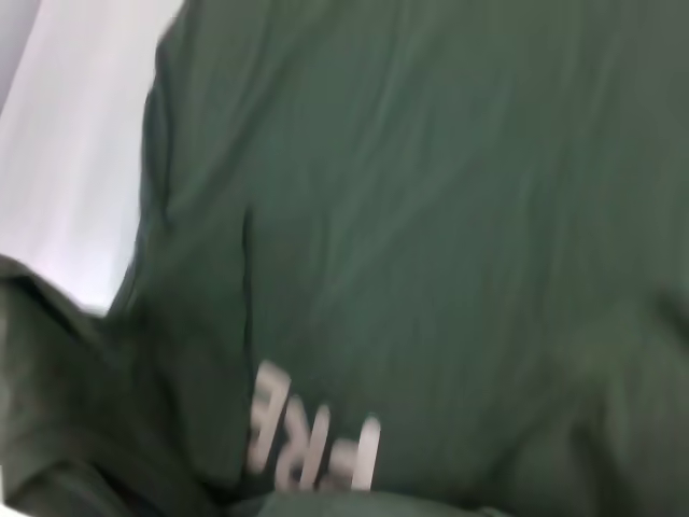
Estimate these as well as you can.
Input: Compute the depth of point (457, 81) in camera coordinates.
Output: About 37.6 cm.
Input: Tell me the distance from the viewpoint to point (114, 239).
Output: About 59.1 cm.
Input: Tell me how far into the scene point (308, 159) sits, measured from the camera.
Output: About 44.2 cm.
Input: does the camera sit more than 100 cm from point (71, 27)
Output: Nope.
